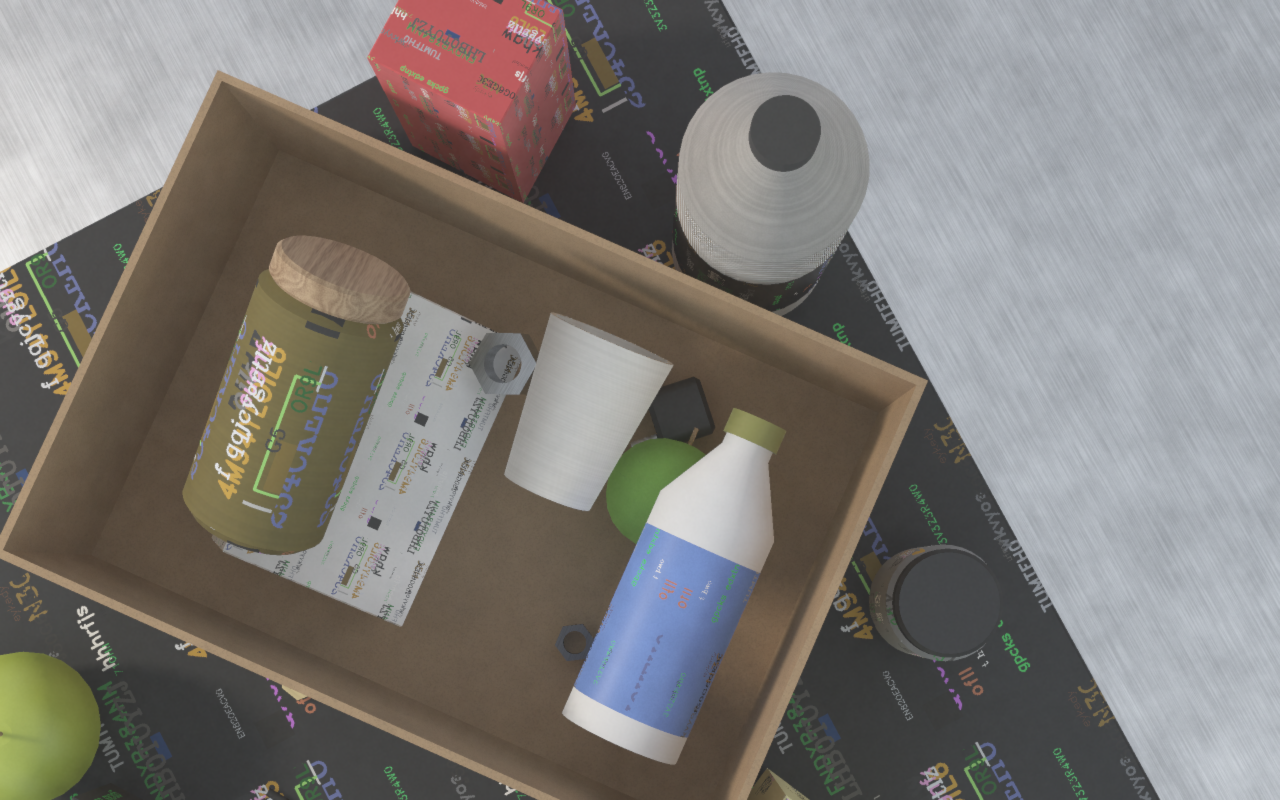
Tell me how far into the scene the jar located at x=936, y=602 sits, measured from the camera.

1089 mm

Tell me the distance between the camera and the nut located at x=488, y=355.

1125 mm

If you measured straight from the box located at x=479, y=84 to the jar located at x=936, y=602 with a ruler, what would you get?

348 mm

